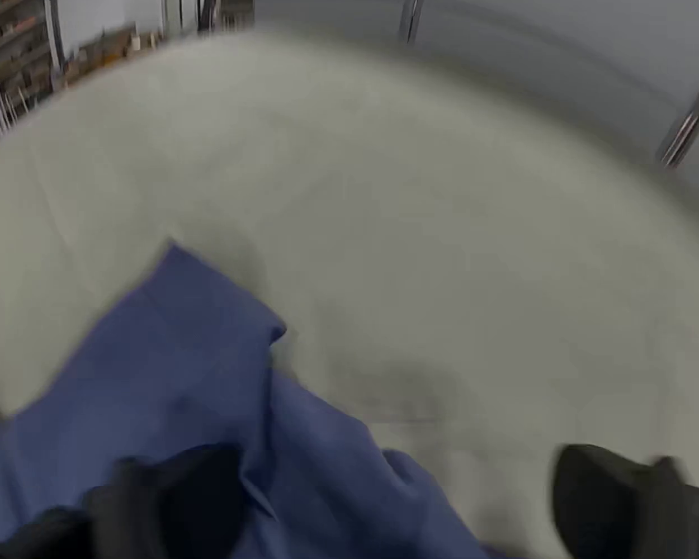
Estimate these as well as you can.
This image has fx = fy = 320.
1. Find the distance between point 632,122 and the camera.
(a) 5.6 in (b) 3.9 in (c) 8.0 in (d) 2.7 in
(c) 8.0 in
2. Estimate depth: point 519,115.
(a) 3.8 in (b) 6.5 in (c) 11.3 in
(b) 6.5 in
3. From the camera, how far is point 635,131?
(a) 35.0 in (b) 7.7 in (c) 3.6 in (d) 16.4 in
(b) 7.7 in
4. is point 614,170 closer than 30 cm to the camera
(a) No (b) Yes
(b) Yes
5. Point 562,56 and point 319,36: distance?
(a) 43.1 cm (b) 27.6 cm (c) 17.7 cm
(b) 27.6 cm
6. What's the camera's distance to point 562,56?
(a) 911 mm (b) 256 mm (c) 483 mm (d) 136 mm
(b) 256 mm
